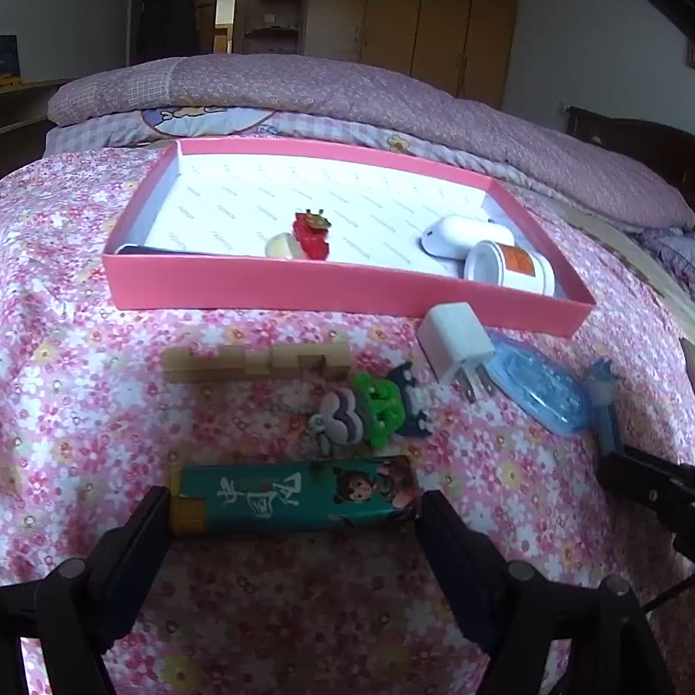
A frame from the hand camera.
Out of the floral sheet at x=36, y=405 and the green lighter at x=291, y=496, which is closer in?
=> green lighter
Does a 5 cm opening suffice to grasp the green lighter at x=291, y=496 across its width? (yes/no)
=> yes
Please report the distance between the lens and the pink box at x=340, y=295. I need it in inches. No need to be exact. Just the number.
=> 7
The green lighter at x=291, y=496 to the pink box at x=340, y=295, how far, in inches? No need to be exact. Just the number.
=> 4
